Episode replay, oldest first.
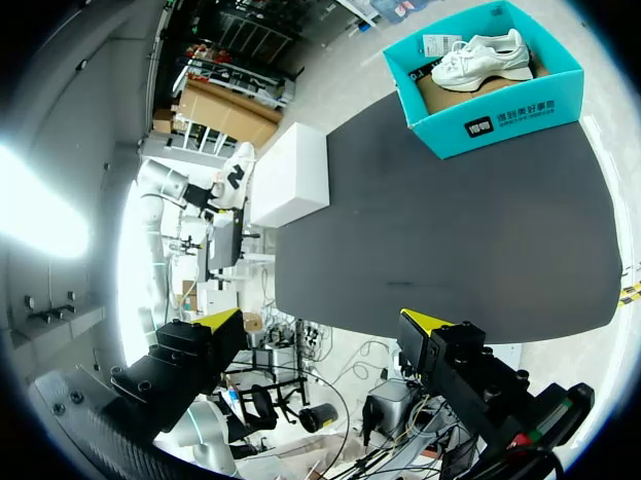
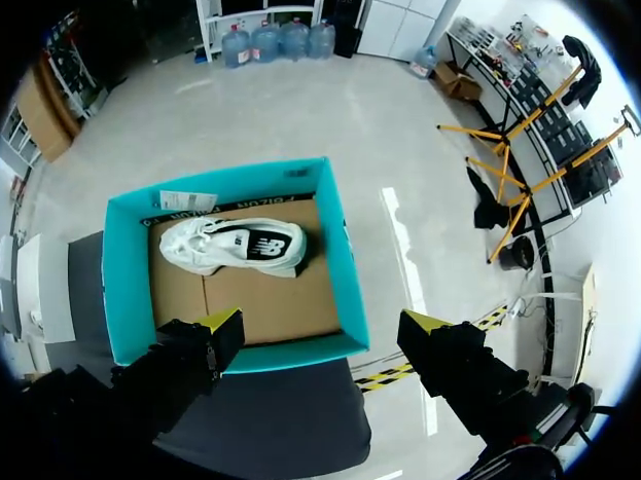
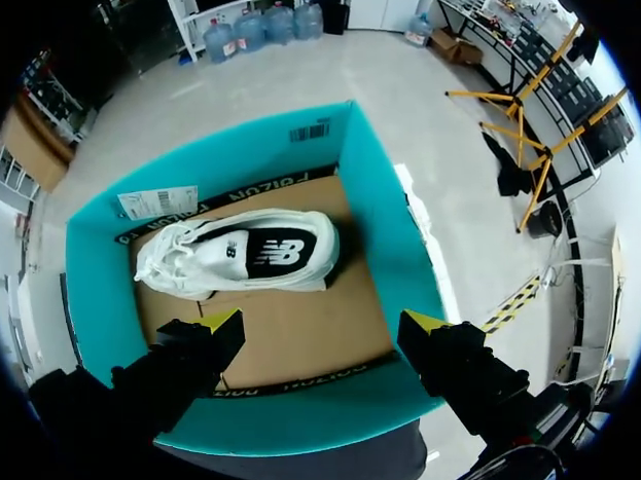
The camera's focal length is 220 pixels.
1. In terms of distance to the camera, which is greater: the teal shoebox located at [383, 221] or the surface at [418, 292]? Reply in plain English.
Between the teal shoebox located at [383, 221] and the surface at [418, 292], the one lying at greater depth is the teal shoebox located at [383, 221].
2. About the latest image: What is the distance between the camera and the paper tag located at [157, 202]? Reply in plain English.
Measured from the camera, the paper tag located at [157, 202] is 0.22m away.
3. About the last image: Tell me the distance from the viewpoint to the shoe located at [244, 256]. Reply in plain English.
Seen from the camera, the shoe located at [244, 256] lies at a depth of 0.21m.
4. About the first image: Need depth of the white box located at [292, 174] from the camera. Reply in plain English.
The depth of the white box located at [292, 174] is 0.67m.
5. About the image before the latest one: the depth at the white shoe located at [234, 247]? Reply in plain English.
The distance from the camera to the white shoe located at [234, 247] is 0.32m.
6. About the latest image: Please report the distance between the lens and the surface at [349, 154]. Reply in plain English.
Looking through the camera, the surface at [349, 154] is about 0.23m away.
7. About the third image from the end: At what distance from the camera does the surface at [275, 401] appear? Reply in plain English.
The surface at [275, 401] sits 2.08m from the camera.
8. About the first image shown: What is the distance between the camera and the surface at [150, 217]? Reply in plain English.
The camera is separated from the surface at [150, 217] by 0.60m.
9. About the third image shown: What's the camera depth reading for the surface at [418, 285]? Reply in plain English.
The depth of the surface at [418, 285] is 0.16m.
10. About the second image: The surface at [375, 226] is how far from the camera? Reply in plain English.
The surface at [375, 226] lies at roughly 1.32m from the camera.
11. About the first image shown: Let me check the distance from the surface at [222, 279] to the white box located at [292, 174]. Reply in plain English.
Straight-line distance, the surface at [222, 279] to the white box located at [292, 174]: 2.79m.
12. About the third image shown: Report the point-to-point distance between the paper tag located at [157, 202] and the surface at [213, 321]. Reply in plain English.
distance from the paper tag located at [157, 202] to the surface at [213, 321] is roughly 0.22m
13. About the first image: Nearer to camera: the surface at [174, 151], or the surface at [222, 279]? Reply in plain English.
Out of the surface at [174, 151] and the surface at [222, 279], closest to the camera is the surface at [222, 279].
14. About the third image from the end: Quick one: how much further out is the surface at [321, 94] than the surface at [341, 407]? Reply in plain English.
With the surface at [341, 407] set to zero depth, the surface at [321, 94] sits at 0.81m.
